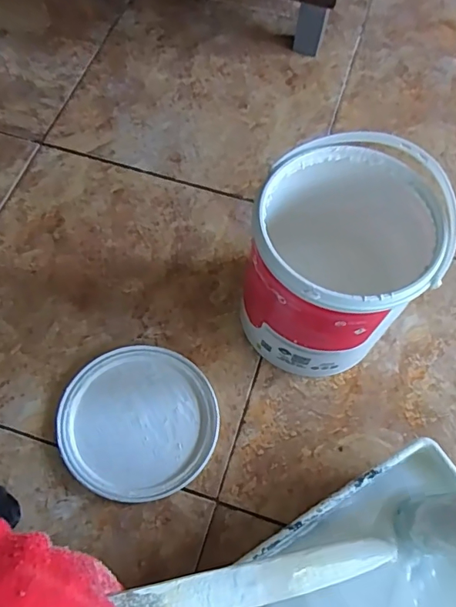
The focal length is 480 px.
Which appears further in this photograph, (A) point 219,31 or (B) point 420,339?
(A) point 219,31

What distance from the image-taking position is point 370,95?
0.827 m

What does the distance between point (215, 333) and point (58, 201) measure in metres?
0.297

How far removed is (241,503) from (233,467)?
4.0 cm

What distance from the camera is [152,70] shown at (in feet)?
2.692

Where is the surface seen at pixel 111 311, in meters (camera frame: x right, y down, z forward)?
(-0.148, 0.013, 0.608)

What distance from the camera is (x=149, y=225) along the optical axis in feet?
2.207

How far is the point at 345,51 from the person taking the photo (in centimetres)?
86.5

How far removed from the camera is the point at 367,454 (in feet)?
1.761

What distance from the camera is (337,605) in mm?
420

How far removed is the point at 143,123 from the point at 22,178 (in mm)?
200

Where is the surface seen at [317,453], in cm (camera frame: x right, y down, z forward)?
(10.1, 17.2, 53.6)

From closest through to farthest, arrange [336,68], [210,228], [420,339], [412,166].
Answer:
[412,166] < [420,339] < [210,228] < [336,68]

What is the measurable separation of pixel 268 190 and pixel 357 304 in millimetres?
139

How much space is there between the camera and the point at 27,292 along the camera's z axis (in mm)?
609

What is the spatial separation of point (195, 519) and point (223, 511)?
0.032 metres

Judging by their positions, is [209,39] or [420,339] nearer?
[420,339]

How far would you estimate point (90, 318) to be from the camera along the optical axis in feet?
1.967

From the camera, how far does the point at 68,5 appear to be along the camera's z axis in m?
0.878

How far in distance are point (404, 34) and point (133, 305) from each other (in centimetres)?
68.3

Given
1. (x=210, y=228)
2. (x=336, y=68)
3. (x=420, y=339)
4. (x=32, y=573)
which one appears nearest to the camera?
(x=32, y=573)

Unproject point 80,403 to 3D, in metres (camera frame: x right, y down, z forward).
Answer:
(-0.171, 0.117, 0.542)

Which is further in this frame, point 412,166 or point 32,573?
point 412,166
